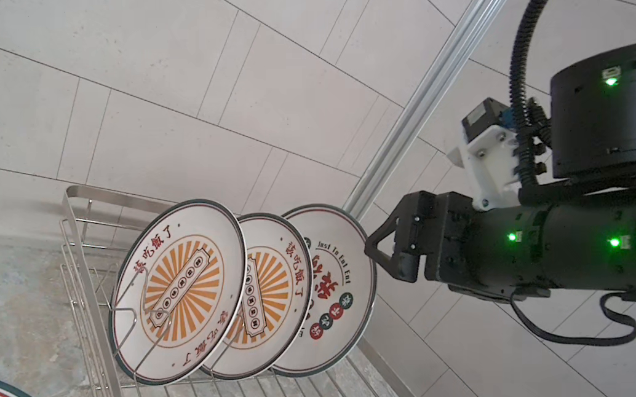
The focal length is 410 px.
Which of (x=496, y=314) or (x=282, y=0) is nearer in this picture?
(x=282, y=0)

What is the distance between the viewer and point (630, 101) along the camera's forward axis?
27.3cm

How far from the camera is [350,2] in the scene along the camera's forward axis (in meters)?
0.650

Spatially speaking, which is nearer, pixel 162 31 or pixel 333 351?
pixel 333 351

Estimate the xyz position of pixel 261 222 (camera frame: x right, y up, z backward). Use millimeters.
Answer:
(-67, -27, -472)

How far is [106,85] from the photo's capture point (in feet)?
1.562

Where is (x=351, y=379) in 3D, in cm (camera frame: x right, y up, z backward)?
(4.9, -25.4, -60.4)

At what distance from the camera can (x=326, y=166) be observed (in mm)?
796

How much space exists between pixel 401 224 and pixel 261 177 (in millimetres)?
382

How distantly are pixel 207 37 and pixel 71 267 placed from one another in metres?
0.314

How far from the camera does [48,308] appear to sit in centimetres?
38.5

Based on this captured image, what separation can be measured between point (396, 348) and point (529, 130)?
0.564 metres

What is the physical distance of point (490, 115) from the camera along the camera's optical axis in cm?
38.4

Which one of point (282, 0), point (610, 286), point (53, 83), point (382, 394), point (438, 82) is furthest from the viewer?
point (438, 82)

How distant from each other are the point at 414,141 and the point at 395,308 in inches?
11.50

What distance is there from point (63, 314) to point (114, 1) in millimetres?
318

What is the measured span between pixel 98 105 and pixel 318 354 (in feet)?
1.248

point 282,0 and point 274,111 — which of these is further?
point 274,111

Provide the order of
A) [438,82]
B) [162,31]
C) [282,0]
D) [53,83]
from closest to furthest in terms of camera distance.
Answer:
[53,83] < [162,31] < [282,0] < [438,82]

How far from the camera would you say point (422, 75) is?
829 millimetres

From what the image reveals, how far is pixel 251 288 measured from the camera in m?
0.447

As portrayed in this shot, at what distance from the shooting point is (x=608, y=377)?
0.613 m

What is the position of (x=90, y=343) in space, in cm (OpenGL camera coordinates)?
(-23.4, -13.7, -37.2)
